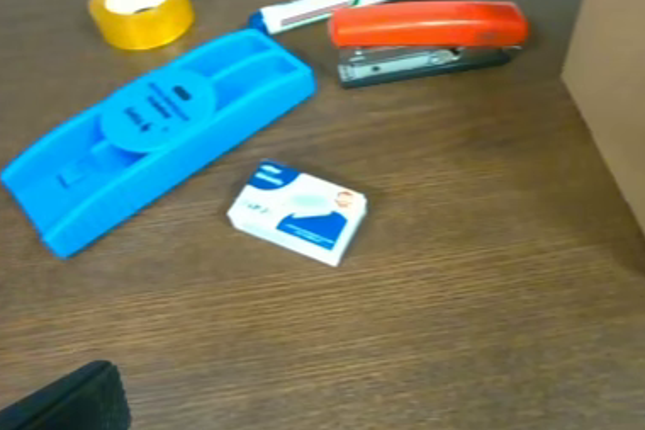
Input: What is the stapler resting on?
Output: A brown wooden surface
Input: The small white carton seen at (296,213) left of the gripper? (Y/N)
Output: Y
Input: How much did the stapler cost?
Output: The photo can't tell me what the stapler cost.
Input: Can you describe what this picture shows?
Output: A wooden surface holds a small white and blue box, a long blue plastic object, a red stapler, a roll of tape and a marker, with part of a brown object at the right edge.
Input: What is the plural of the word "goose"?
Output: Geese
